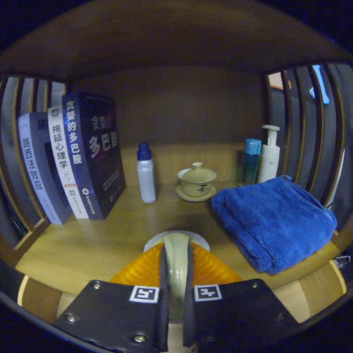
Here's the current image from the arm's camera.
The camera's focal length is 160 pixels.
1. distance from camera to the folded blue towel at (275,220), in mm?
Around 172 mm
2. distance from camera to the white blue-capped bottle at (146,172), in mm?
Around 305 mm
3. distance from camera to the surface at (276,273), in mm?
Around 130 mm
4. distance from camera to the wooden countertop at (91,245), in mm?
Around 209 mm
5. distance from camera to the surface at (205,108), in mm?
Around 356 mm
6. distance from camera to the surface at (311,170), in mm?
Around 228 mm
